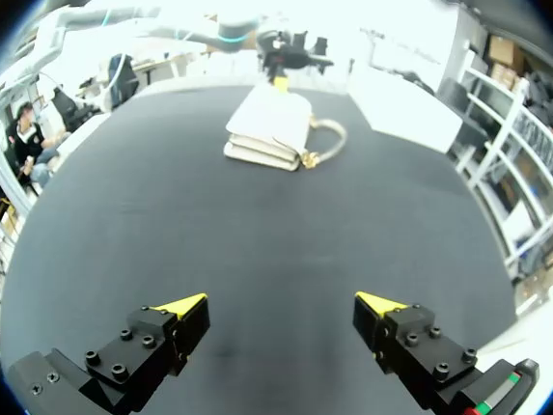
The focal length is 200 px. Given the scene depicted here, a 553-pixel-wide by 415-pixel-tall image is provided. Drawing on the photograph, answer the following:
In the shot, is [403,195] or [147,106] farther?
[147,106]

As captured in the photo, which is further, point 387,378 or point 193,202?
point 193,202

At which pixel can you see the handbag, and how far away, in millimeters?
(269, 125), 330 millimeters

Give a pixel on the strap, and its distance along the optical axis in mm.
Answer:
(341,135), 465 mm

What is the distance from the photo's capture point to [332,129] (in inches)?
18.99

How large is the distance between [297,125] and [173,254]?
0.959 ft

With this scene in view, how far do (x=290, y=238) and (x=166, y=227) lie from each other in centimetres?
17.6

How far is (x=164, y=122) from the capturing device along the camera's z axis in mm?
478

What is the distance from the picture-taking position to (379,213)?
0.31 m

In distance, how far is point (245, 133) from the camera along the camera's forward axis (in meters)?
0.31

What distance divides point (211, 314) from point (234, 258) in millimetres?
75

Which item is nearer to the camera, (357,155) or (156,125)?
(357,155)

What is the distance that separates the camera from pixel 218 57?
2000 millimetres

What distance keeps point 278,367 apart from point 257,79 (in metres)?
0.93

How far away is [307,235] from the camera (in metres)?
0.27

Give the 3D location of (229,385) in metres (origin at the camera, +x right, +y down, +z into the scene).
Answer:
(-0.050, 0.178, 0.145)

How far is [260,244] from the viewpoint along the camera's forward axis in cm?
25.8

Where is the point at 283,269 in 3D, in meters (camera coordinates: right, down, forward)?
(0.008, 0.074, 0.238)

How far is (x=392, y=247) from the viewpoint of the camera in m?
0.27
